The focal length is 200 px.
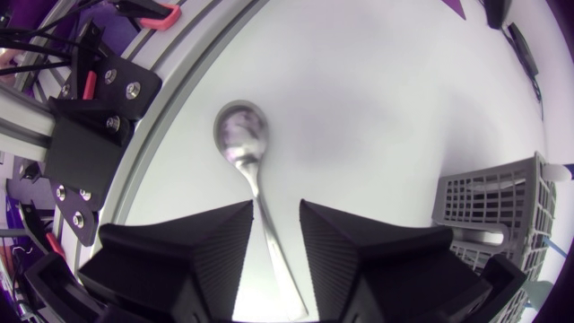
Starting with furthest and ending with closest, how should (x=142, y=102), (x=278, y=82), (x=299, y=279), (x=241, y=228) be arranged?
(x=278, y=82), (x=299, y=279), (x=142, y=102), (x=241, y=228)

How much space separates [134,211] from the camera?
14.9cm

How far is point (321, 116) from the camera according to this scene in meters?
0.169

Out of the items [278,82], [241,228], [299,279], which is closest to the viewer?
[241,228]

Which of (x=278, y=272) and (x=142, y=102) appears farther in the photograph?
(x=278, y=272)

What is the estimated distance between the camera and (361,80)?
177 mm

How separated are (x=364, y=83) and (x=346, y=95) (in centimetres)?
2.5

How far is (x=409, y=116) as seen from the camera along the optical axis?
0.565 ft

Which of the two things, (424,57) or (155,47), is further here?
(424,57)

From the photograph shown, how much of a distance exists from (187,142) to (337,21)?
202 mm

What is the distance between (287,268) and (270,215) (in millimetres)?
47

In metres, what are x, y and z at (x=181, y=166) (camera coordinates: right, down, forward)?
(-0.082, 0.013, 0.158)

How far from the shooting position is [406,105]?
0.572ft

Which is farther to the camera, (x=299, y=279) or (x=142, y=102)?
(x=299, y=279)

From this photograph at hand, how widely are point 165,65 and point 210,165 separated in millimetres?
89

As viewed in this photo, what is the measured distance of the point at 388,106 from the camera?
0.568ft

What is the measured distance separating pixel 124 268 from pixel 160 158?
145 mm

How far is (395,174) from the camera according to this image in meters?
0.161

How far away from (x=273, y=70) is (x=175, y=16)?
107mm

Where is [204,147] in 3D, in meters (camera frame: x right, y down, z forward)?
(-0.061, -0.003, 0.162)

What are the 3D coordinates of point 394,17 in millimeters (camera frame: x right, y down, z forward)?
(156, -181, 199)

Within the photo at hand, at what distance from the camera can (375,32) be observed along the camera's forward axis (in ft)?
0.625

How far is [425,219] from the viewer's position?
0.154 metres
